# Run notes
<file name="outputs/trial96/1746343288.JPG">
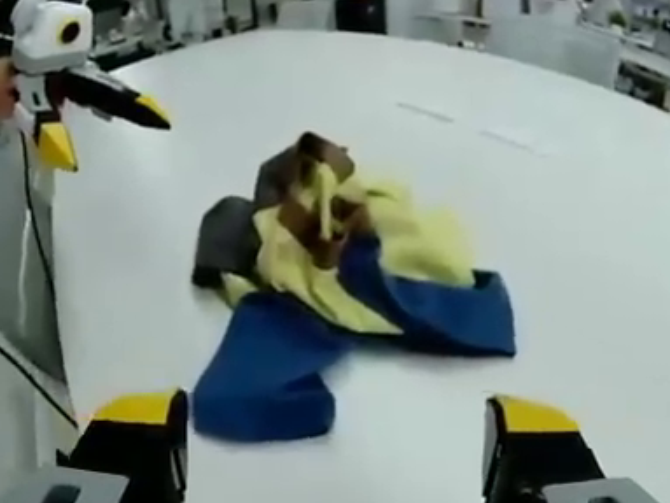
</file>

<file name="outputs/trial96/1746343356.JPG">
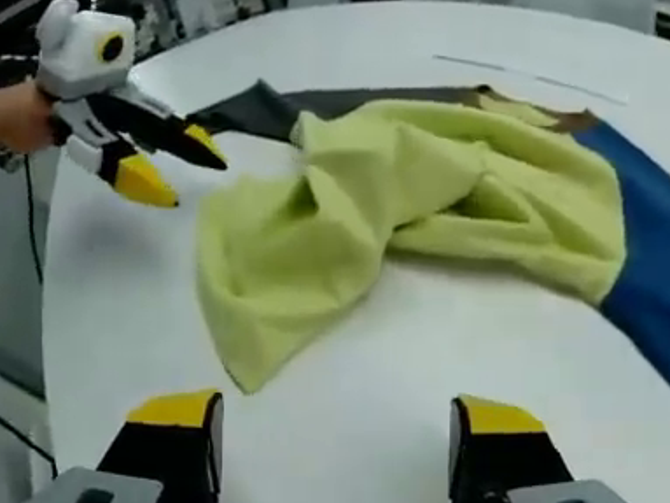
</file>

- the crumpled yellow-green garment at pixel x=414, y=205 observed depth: 7.4 inches
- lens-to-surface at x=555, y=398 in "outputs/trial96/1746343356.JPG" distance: 4.9 inches
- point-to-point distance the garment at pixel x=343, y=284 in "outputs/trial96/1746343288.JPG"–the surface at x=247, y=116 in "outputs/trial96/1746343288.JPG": 18.3 inches
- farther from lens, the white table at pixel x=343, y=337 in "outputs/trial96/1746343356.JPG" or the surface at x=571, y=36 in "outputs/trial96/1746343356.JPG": the surface at x=571, y=36 in "outputs/trial96/1746343356.JPG"
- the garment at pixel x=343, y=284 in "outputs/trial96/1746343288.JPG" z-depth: 9.4 inches
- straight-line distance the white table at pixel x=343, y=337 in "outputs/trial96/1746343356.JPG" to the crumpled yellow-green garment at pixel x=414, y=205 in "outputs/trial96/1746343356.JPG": 3.0 inches
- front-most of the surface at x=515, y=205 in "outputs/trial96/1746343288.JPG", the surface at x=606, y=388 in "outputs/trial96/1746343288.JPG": the surface at x=606, y=388 in "outputs/trial96/1746343288.JPG"
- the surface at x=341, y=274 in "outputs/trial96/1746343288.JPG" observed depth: 9.5 inches
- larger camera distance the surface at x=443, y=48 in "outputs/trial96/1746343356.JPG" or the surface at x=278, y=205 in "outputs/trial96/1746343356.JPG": the surface at x=443, y=48 in "outputs/trial96/1746343356.JPG"
